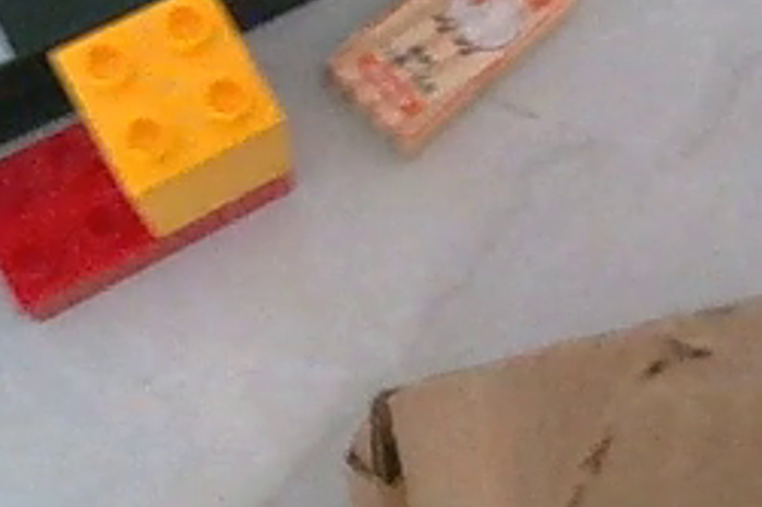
Q: If arms enter from the left and right edges of the photo and the nearer arm always does the grasp, should the left arm take the red brick @ [47, 223]?
A: yes
Q: Were the photo printed and hung upside down on a wall, which of the yellow brick @ [180, 101] or the red brick @ [47, 223] would be seen nearer the ceiling?
A: the red brick
Q: Moving the red brick @ [47, 223] the least distance sideways to touch a side border, which border, right or left, would it touch?
A: left
Q: Which way should the yellow brick @ [180, 101] slide to reach the nearer side edge of the photo, right or left?
A: left
